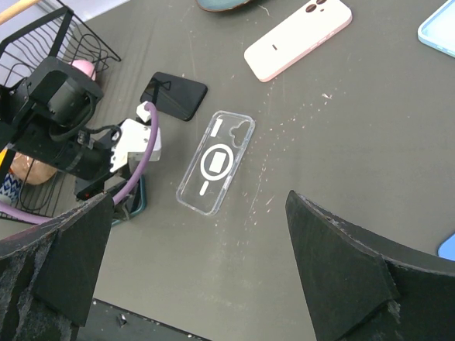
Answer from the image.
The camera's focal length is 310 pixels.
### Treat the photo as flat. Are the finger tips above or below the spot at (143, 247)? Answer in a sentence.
In the photo, the finger tips are above the spot at (143, 247).

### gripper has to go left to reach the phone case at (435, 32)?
No

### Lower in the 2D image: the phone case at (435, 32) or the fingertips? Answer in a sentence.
In the 2D image, the fingertips appear lower than the phone case at (435, 32).

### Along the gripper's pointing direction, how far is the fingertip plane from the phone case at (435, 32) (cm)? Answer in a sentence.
In the gripper's forward direction, the gap from the tips to the phone case at (435, 32) measures 24.7cm.

